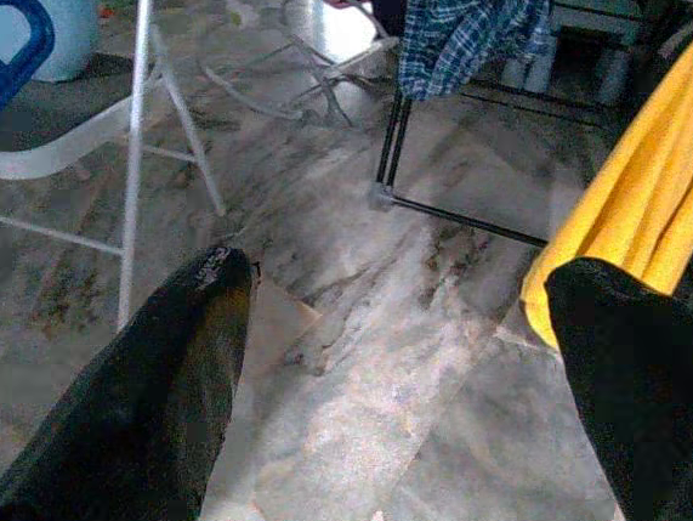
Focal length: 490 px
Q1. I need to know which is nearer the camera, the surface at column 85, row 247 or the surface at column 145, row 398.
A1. The surface at column 145, row 398 sits closer.

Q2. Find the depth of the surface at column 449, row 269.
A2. The surface at column 449, row 269 sits about 40.6 inches away.

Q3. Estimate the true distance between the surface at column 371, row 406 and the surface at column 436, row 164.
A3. Close to 27.7 inches.

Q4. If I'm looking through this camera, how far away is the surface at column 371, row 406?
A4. It's roughly 32.1 inches from the lens.

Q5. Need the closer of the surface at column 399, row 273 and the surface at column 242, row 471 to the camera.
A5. The surface at column 242, row 471 sits closer.

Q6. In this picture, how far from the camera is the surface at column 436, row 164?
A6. 50.4 inches or so.

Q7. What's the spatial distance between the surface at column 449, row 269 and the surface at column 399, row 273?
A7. 4.3 inches

